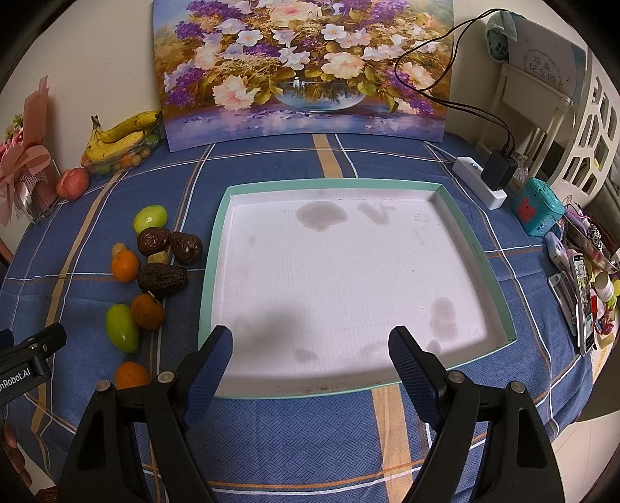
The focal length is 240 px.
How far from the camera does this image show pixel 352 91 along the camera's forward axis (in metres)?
0.351

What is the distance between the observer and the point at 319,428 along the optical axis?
15.7 cm

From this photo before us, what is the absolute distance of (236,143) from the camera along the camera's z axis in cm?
38.8

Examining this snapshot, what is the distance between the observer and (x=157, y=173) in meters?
0.342

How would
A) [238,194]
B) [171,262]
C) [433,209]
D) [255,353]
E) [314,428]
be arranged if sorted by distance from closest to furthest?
1. [314,428]
2. [255,353]
3. [171,262]
4. [238,194]
5. [433,209]

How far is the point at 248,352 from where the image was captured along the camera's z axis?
19.0 cm

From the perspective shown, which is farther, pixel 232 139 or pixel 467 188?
pixel 232 139

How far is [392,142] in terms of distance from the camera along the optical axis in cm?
40.6

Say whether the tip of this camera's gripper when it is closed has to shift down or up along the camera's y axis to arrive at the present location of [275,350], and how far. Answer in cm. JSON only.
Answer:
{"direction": "down", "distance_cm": 3.6}

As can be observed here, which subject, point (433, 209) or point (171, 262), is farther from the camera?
point (433, 209)

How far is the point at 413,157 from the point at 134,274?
1.548ft

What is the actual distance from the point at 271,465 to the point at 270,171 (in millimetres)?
353

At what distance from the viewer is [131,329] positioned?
17.3cm

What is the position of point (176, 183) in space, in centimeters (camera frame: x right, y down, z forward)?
(-21.1, -13.0, 31.9)

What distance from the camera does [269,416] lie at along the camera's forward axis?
0.161 metres

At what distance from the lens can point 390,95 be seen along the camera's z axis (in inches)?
13.97

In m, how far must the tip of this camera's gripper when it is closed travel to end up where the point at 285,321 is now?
0.082

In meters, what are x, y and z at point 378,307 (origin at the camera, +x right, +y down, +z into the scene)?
(0.065, 0.039, 0.216)

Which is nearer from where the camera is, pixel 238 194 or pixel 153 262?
pixel 153 262

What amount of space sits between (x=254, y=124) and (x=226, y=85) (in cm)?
9.9

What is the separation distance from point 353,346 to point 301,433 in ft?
0.285

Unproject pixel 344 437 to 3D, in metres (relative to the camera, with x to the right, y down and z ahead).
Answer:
(0.028, 0.138, 0.152)

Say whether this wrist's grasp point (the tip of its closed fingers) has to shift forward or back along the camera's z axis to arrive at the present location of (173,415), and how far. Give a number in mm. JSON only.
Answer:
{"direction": "back", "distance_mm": 78}

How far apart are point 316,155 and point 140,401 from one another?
37.9 centimetres

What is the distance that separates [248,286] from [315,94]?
36.2cm

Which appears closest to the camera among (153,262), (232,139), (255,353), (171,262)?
(255,353)

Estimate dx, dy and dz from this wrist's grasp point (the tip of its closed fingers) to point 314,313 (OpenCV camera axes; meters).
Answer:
(0.004, 0.007, 0.083)
